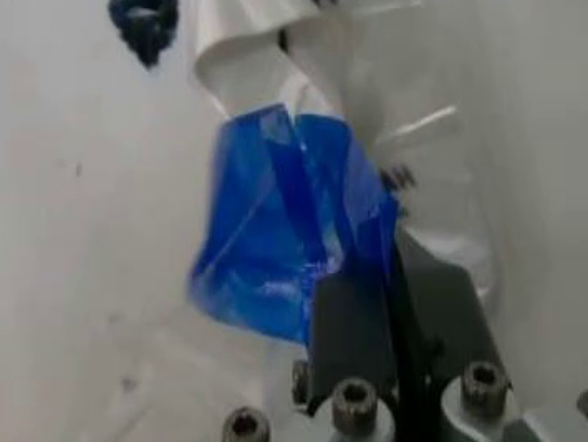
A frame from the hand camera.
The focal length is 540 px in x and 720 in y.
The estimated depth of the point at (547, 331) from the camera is 0.580 metres.
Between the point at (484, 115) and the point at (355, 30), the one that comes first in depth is the point at (355, 30).
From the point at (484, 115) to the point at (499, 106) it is 0.014 metres.
